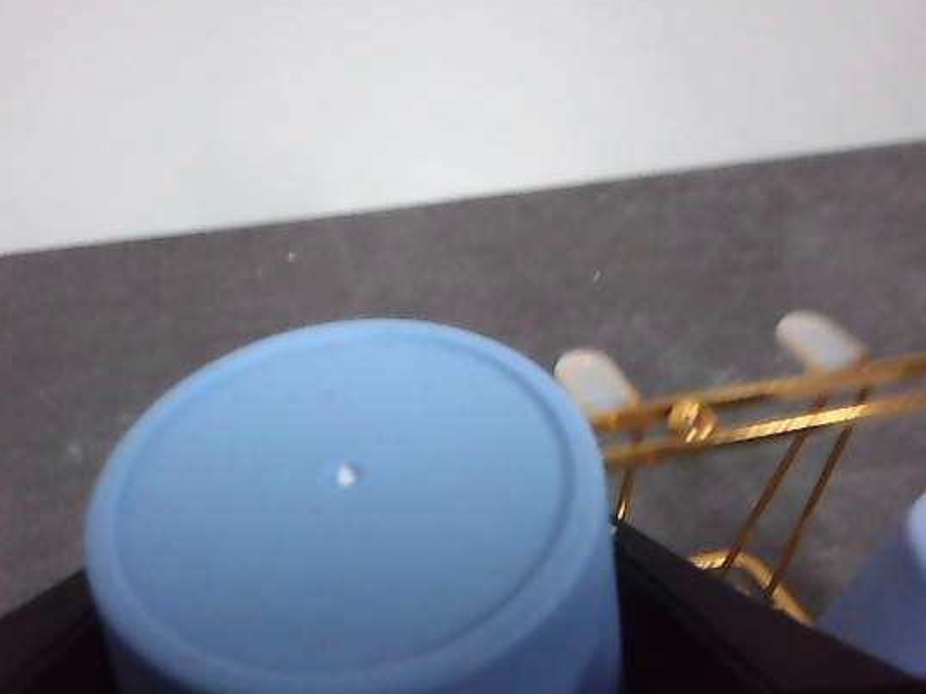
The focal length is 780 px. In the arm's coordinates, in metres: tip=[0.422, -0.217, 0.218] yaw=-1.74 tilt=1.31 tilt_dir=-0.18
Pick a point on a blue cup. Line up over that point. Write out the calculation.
Blue cup: at (350, 566)
Going straight down, the gripper lands: below the image
Offset right in the image: about -0.004 m
Offset up in the image: about -0.039 m, after correcting for the viewing angle (in raw pixels, the point is above the landing spot)
Image right, in the arm's axes = (cos(yaw), sin(yaw)) = (cos(-1.74), sin(-1.74)) = (-0.168, -0.986)
Image up, in the arm's axes = (-sin(yaw), cos(yaw)) = (0.986, -0.168)
Move = offset right * image right + offset up * image up = -0.004 * (-0.168, -0.986) + (-0.039) * (0.986, -0.168) = (-0.038, 0.010) m
New position = tip + move = (0.422, -0.217) + (-0.038, 0.010) = (0.384, -0.207) m
Length of the move = sqrt((-0.038)^2 + 0.010^2) = 0.039 m
Lined up before moving (within 0.02 m)? 0.039 >= 0.02, so no
